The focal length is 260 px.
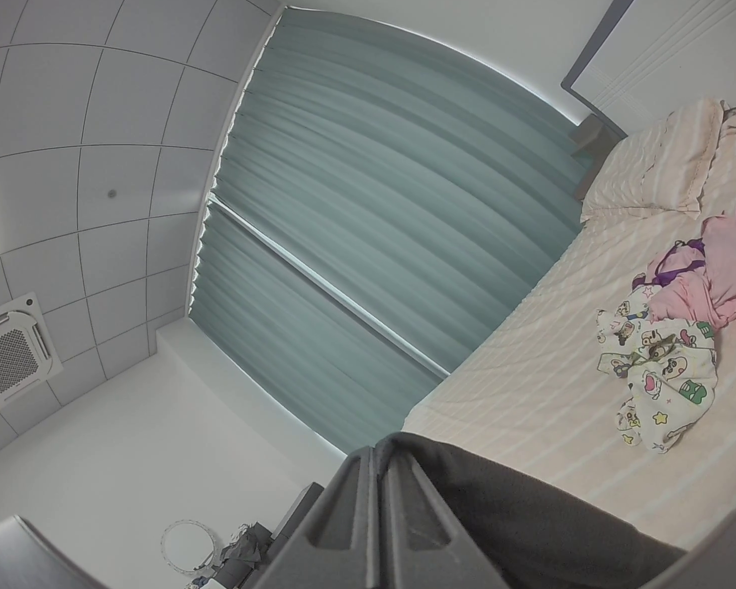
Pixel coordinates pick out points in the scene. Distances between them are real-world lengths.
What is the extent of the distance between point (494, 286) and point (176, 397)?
3.27m

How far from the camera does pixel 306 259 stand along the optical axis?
1.99 metres

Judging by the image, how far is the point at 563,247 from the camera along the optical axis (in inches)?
51.88

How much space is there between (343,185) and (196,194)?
147.0 centimetres

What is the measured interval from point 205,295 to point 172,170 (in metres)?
1.40

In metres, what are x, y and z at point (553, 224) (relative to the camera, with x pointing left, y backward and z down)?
(-1.082, -1.310, -0.424)

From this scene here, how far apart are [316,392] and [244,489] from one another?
1251 millimetres

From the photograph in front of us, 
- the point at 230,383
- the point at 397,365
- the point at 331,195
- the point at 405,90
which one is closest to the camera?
the point at 405,90

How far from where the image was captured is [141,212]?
1.66 metres

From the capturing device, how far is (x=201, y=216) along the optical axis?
7.442ft

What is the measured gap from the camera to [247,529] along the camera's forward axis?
5.009 ft

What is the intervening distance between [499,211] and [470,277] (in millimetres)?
439

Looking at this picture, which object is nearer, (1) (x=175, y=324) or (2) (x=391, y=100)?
(2) (x=391, y=100)

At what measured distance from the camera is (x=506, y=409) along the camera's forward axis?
714mm

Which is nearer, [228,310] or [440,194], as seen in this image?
[440,194]

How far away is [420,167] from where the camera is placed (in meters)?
1.50

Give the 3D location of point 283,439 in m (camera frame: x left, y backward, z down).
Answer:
(0.871, -2.339, 1.457)

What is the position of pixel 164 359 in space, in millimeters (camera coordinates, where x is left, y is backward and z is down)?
(2478, -2604, 740)

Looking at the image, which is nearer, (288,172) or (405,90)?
(405,90)

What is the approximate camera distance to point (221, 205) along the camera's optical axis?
2.15m

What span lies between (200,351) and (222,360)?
284 millimetres

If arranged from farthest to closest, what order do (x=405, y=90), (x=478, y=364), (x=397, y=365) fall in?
(x=397, y=365), (x=405, y=90), (x=478, y=364)

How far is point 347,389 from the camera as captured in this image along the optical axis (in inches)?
88.86
